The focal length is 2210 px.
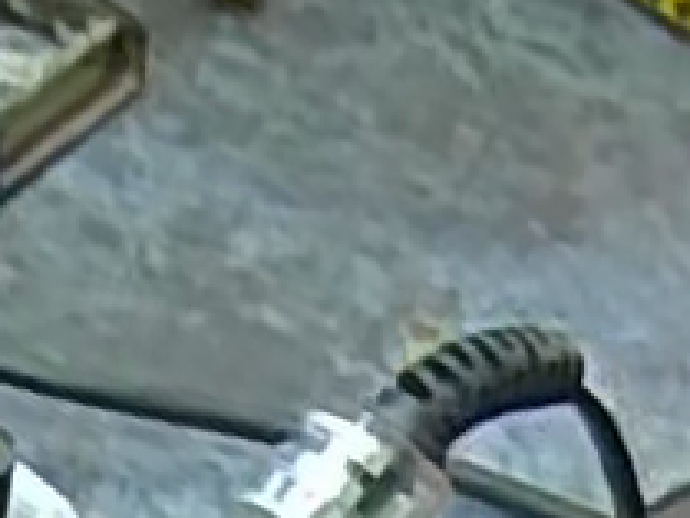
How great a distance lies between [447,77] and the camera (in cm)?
58.8

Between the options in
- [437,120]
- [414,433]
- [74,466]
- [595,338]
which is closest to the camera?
[414,433]

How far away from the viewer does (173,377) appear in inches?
17.68

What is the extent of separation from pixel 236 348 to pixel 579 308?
3.26 inches

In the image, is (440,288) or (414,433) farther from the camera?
(440,288)

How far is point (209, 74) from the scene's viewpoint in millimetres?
574

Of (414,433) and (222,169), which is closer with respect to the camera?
(414,433)

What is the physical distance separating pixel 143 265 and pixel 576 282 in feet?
0.33

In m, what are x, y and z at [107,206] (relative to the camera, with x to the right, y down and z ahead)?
(-0.056, -0.012, 0.520)

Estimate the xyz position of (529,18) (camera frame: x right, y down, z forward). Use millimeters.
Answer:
(52, -69, 633)

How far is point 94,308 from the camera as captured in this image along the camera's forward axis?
48.3cm

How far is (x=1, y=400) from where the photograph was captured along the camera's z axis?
17.36 inches

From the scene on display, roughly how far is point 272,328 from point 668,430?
88 mm

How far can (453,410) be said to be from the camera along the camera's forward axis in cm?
26.7

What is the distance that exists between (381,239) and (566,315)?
4.7 cm

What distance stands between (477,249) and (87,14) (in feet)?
0.39

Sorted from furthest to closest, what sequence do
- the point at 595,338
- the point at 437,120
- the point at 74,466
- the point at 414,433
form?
the point at 437,120
the point at 595,338
the point at 74,466
the point at 414,433

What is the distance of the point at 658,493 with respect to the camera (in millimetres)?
464

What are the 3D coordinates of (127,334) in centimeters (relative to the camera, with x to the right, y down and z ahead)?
(-4.7, 1.6, 47.3)

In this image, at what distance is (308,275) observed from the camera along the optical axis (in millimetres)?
503

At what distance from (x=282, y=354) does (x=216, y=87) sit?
4.49 inches

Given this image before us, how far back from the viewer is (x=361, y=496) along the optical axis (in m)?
0.26

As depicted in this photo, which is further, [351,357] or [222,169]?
[222,169]
